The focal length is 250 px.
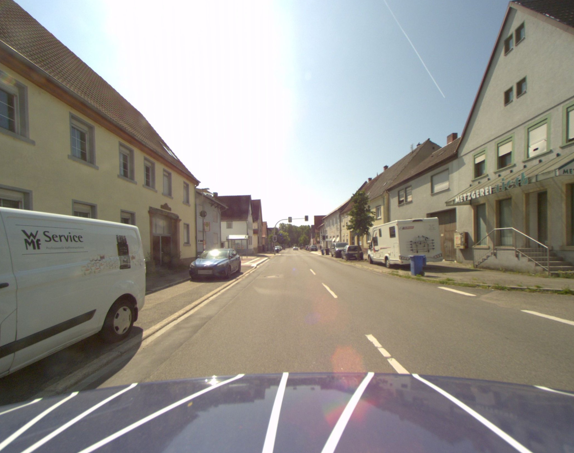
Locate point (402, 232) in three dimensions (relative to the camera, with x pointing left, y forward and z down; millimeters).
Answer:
(-6264, 13732, 398)

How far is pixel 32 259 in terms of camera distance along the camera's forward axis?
273cm

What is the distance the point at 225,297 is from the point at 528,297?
9.00 metres

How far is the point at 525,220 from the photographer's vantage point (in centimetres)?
1153

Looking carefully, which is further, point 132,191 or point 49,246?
point 132,191

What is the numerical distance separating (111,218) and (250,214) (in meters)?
35.0

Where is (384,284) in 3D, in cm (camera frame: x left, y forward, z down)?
(-398, 1011, 238)

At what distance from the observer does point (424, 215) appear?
803 inches

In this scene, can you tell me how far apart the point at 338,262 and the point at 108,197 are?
17.9 meters

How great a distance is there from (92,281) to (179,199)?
14.7 m

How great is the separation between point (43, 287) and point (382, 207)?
96.4 ft

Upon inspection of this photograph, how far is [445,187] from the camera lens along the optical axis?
1797 cm

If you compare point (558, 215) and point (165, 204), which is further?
point (165, 204)

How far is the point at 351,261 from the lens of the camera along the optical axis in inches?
913

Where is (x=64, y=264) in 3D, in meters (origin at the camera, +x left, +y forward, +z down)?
(2.76, 3.08, 0.48)

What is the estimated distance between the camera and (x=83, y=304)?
3270 mm

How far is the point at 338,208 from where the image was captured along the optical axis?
170 ft

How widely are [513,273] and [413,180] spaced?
12867 mm

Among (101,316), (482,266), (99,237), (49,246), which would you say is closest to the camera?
(49,246)

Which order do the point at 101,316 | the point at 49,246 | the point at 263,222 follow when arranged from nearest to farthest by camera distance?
the point at 49,246, the point at 101,316, the point at 263,222

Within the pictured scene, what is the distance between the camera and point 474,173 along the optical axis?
15.1 m

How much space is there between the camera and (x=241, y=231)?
139ft

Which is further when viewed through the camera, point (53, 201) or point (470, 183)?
point (470, 183)
